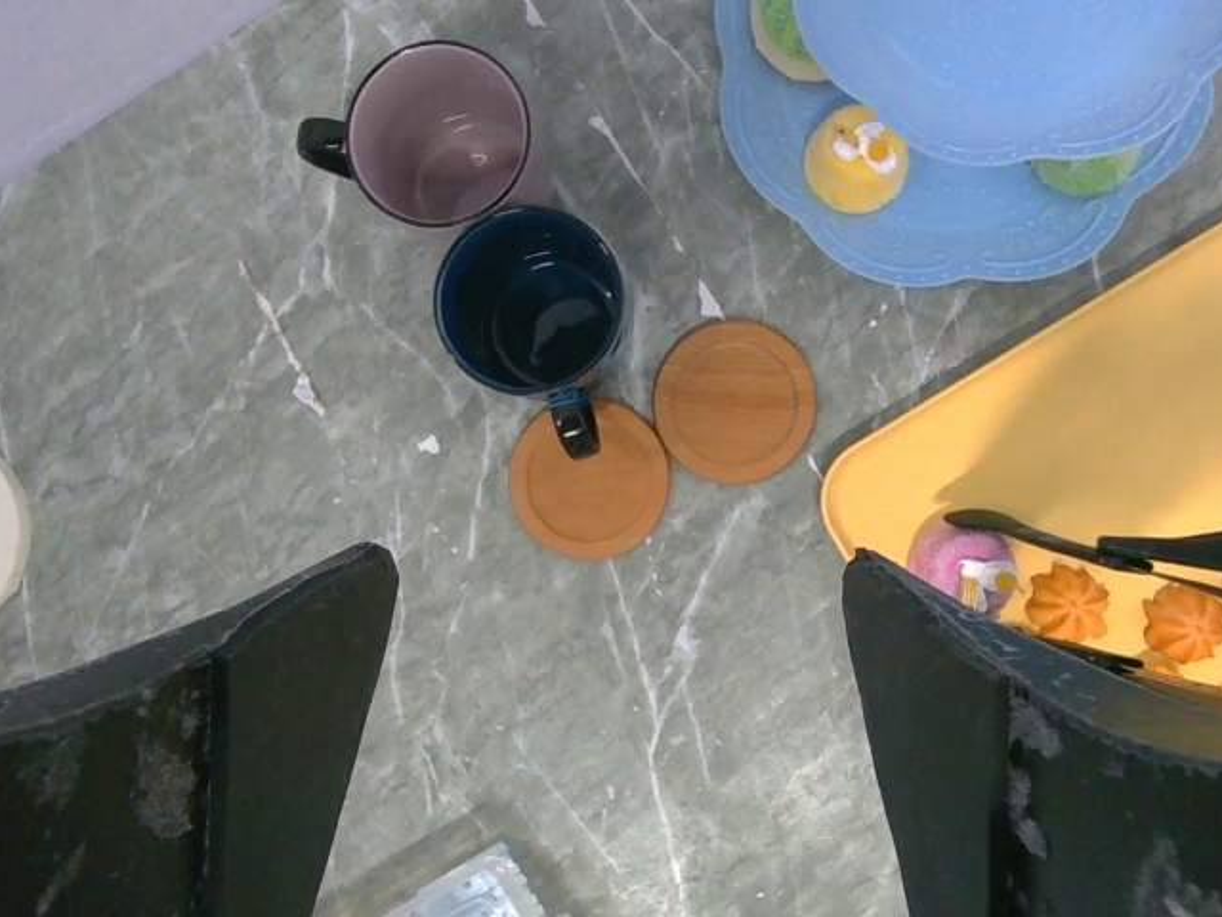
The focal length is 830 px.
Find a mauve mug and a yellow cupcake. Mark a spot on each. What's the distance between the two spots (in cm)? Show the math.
Mauve mug: pixel (432, 144), depth ≈ 45.1 cm
Yellow cupcake: pixel (854, 163), depth ≈ 42.4 cm
Difference in the image plane ≈ 22.6 cm
Depth difference = 45.1 - 42.4 = 2.7 cm
Straight-line distance = √(difference in the image plane² + depth difference²) = √(22.6² + 2.7²) = 22.8 cm
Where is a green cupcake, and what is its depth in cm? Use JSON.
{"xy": [1079, 176], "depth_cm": 42.6}
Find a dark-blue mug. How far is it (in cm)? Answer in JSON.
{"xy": [527, 281], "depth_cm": 45.9}
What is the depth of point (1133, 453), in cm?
44.7
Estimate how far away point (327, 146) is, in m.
0.399
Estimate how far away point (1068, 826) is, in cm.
6.9
